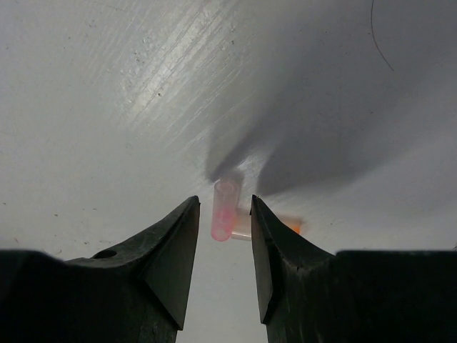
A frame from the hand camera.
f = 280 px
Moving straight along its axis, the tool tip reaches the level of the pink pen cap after 8mm.
